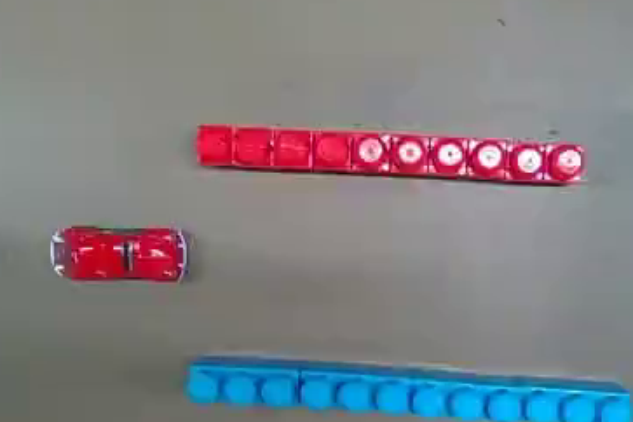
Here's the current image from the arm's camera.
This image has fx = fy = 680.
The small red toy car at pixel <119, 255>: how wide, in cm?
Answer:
4.2 cm
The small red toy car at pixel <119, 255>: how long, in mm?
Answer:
121 mm
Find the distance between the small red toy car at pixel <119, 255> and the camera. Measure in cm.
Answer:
56.1 cm
